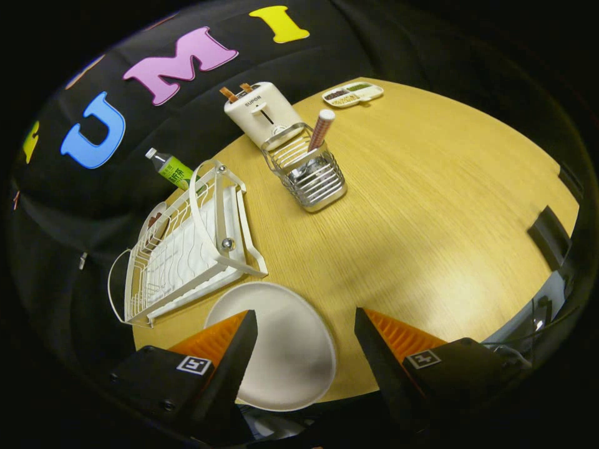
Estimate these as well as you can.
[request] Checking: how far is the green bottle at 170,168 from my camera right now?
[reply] Roughly 42.6 cm from the viewpoint.
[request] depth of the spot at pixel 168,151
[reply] It's about 60.9 cm away.
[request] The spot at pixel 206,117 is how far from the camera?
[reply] Close to 57.8 cm.
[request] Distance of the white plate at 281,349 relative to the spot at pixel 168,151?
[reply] I'd say 79.4 cm.
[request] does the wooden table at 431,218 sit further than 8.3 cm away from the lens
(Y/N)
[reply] Y
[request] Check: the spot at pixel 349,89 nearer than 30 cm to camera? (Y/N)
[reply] N
